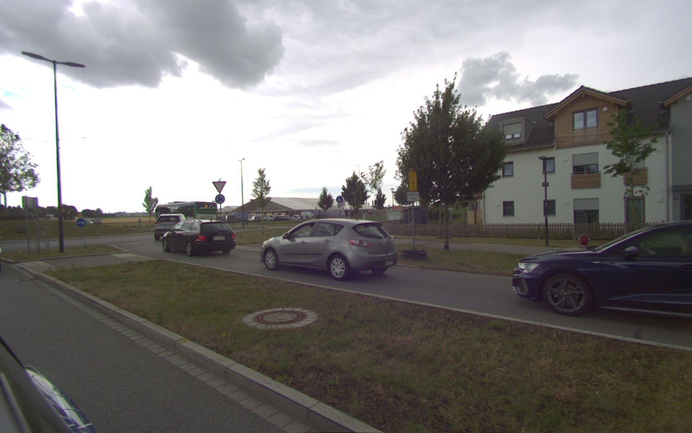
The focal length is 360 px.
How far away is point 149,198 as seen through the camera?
51.3 m

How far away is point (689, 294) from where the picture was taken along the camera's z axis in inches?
177

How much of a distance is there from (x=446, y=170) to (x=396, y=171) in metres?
2.39

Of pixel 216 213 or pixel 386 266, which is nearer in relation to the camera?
pixel 386 266

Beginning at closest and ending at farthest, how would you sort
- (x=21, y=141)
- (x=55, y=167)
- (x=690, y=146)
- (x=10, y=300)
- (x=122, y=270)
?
1. (x=10, y=300)
2. (x=122, y=270)
3. (x=55, y=167)
4. (x=690, y=146)
5. (x=21, y=141)

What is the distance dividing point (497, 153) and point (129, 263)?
530 inches

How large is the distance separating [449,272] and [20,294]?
992 centimetres

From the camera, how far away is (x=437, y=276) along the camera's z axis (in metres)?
9.14

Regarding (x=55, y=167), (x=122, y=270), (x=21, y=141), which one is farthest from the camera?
(x=21, y=141)

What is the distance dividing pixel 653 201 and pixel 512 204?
7961 mm

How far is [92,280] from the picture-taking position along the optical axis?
8.73m

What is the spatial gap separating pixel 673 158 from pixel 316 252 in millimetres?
23485

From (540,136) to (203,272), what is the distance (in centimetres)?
2545

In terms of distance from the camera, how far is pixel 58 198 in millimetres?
15755

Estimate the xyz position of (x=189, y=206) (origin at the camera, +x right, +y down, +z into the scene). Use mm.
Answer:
(-15459, -901, 36795)

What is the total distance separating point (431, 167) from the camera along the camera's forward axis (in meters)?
13.6

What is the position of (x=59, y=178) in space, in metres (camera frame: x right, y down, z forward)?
(-12.37, -1.59, 15.81)

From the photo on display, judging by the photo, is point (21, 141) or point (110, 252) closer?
point (110, 252)

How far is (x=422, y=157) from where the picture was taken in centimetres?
1377

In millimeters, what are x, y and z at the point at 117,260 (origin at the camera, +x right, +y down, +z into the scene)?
(-8208, 1629, 13246)

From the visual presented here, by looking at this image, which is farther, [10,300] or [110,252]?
[110,252]

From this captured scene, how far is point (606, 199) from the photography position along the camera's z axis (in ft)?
75.2

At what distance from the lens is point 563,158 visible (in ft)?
80.2
